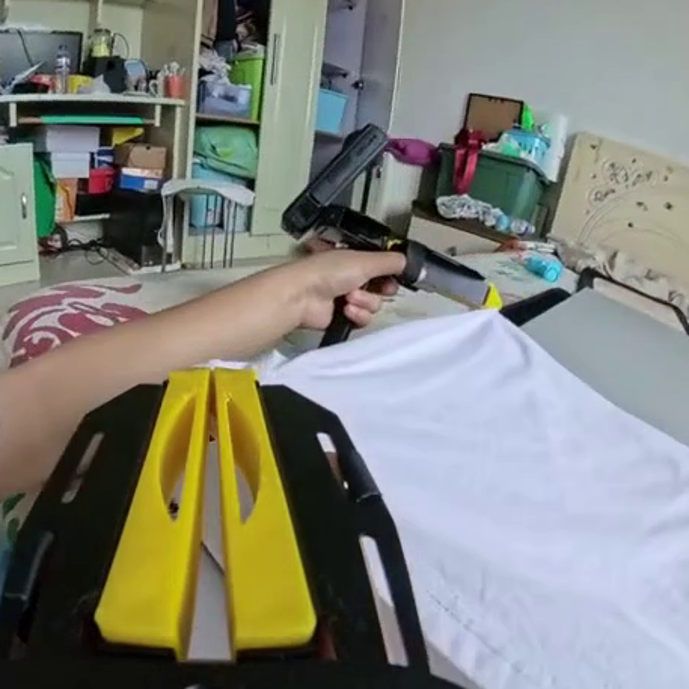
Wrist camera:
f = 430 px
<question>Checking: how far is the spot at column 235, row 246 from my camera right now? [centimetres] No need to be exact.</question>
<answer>The depth is 311 centimetres.</answer>
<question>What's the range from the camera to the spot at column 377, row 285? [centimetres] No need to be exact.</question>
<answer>Roughly 45 centimetres from the viewpoint.</answer>
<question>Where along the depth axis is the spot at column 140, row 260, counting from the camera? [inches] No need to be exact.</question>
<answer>98 inches or so.</answer>
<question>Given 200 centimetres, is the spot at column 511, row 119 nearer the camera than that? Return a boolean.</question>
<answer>false</answer>
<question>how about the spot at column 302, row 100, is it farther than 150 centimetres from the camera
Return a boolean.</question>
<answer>true</answer>
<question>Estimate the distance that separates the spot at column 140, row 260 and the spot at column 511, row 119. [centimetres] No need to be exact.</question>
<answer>Looks like 268 centimetres.</answer>
